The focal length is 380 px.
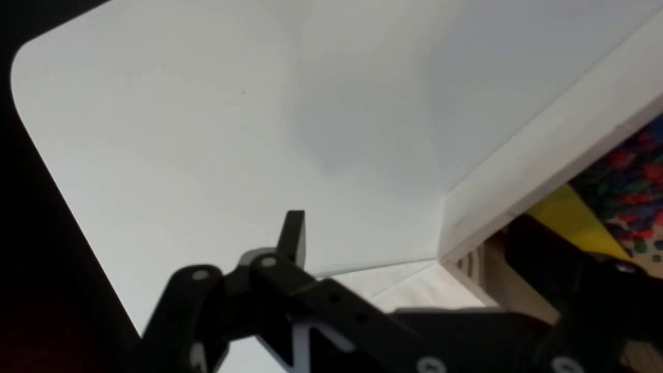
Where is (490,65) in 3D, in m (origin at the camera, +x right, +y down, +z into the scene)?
(0.067, -0.052, 0.162)

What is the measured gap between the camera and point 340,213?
0.688 feet

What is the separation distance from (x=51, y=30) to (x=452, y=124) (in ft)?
0.766

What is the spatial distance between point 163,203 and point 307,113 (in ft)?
0.392

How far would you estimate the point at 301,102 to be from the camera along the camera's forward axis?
19.4cm

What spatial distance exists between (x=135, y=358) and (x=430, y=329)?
6.5cm

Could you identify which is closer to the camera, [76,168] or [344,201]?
[344,201]

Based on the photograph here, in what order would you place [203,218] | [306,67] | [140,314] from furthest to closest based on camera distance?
[140,314]
[203,218]
[306,67]

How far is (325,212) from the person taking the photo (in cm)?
21.2

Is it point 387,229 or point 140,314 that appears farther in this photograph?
point 140,314

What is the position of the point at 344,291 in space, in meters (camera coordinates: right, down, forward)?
(0.003, 0.026, 0.094)

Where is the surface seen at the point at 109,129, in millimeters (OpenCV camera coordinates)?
(-140, -36, 237)

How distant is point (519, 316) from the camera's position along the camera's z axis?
96 millimetres

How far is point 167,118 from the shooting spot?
221mm

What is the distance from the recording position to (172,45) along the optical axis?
0.203 meters

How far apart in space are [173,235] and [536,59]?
0.230 m

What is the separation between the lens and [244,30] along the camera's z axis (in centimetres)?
18.9

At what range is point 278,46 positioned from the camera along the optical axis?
0.613 feet

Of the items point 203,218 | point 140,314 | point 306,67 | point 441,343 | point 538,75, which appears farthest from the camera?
point 140,314

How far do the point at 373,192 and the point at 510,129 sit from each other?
0.234 feet

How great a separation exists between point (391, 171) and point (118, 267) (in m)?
0.220

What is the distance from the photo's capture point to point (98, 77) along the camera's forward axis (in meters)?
0.225

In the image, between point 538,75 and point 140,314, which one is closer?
point 538,75
